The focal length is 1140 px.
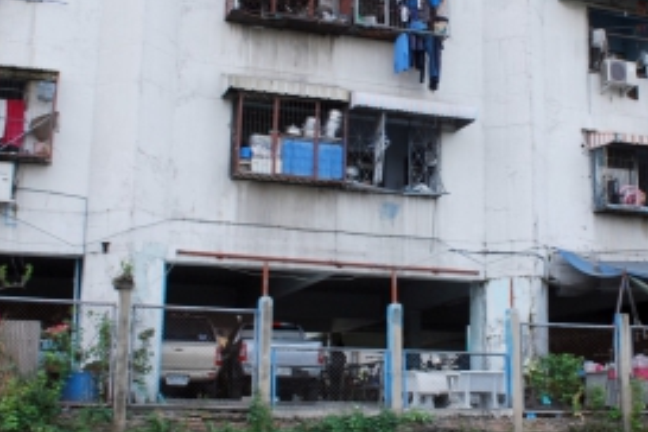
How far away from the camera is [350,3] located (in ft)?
73.4

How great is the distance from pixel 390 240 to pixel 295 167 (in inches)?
92.8

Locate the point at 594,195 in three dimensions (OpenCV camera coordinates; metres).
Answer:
(5.56, -0.41, 23.15)

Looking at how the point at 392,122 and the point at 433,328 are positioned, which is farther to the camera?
the point at 433,328

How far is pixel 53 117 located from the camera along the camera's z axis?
20.6 m

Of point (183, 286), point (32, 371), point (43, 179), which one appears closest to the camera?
point (32, 371)

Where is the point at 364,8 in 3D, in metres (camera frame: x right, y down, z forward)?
(0.81, -4.13, 22.69)

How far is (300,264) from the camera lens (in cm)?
2129

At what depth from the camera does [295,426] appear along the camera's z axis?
659 inches

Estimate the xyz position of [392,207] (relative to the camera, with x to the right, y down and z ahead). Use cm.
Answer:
(134, -16, 2214)

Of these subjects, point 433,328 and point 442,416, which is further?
point 433,328

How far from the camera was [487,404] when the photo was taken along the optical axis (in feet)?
63.1

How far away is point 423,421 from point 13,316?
23.7 feet

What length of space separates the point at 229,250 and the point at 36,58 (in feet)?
15.9

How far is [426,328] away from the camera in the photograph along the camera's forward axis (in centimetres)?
2827

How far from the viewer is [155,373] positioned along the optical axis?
18.5 metres

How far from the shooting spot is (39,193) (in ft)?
67.0

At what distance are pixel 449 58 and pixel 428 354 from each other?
22.1 feet

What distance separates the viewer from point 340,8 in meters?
22.6

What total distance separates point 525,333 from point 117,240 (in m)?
7.52

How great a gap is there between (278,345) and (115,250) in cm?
404

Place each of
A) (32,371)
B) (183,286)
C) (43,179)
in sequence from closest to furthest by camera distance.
(32,371)
(43,179)
(183,286)

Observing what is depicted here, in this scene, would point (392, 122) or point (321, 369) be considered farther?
point (392, 122)
